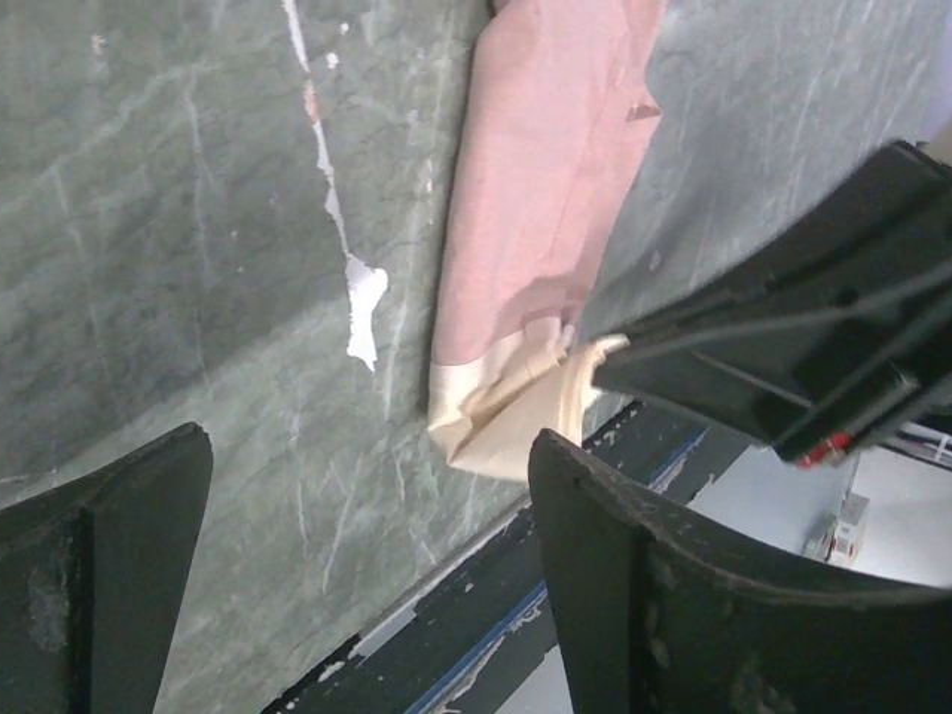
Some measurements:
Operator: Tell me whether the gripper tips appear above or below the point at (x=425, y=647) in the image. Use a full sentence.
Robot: The gripper tips appear above the point at (x=425, y=647) in the image.
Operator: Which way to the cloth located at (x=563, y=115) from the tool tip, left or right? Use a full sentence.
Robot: Compared with the jaws, the cloth is off to the right.
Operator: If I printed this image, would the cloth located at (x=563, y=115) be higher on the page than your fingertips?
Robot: Yes.
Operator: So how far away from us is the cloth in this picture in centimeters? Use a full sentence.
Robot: The distance from the camera to the cloth is 21.6 cm.
